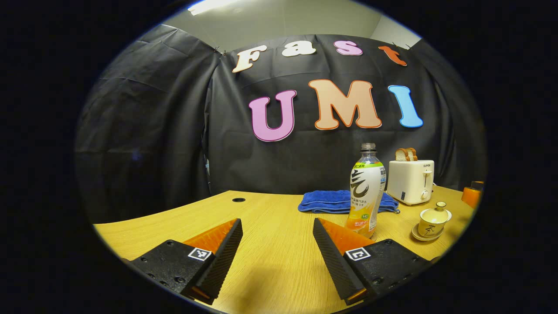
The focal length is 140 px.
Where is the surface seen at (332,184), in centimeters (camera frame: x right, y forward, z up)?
(27.9, 68.9, -15.1)

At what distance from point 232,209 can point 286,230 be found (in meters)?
0.236

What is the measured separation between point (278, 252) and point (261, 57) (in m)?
1.228

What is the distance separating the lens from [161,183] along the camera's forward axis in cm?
53.9

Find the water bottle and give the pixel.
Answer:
(366, 192)

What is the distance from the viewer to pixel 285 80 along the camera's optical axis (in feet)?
2.326

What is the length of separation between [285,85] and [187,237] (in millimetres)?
886

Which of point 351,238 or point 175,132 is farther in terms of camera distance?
point 175,132

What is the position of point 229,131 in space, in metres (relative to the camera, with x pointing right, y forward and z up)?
(-0.308, 0.795, 0.194)

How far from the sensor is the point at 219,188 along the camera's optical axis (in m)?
0.781

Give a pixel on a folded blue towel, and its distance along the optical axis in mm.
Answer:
(345, 201), 408 mm

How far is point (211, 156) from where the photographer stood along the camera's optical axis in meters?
0.779

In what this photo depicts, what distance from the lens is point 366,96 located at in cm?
57.7

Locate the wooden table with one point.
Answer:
(270, 270)

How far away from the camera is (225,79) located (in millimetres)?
818

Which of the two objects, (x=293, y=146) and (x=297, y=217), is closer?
(x=297, y=217)

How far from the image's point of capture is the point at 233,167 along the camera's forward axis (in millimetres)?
795

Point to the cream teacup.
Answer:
(431, 220)

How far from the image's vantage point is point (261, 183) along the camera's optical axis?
78.9 centimetres

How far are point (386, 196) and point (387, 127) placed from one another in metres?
0.435

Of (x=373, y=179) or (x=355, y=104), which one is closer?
(x=373, y=179)
